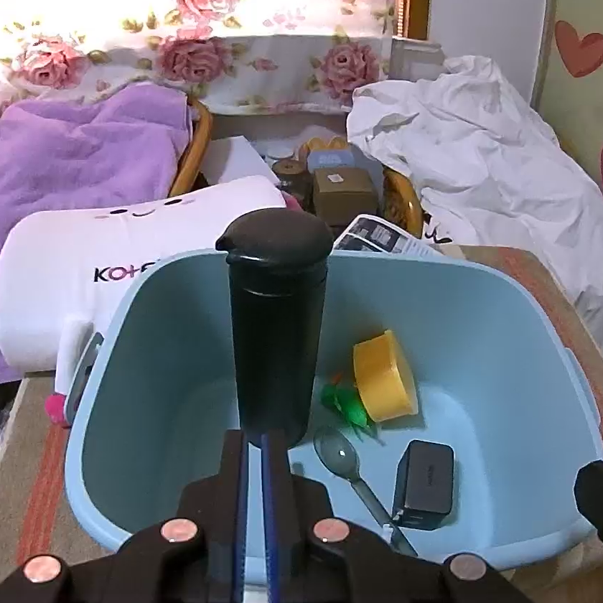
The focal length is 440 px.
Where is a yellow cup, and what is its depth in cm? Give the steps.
Position in the image: (382, 373)
Opposite edges: (370, 339), (396, 417)
Size in the image = √((396 − 370)² + (417 − 339)²) = 82 px
Actual size ≈ 7.3 cm
Distance = focal length × actual size / size in the image = 440 × 7.3 / 82 = 39.2 cm
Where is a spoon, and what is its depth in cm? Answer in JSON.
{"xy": [338, 457], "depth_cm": 37.6}
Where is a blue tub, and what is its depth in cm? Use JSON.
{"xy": [502, 389], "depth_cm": 35.1}
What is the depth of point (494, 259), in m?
0.600
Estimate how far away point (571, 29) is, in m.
0.748
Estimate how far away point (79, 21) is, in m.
0.881
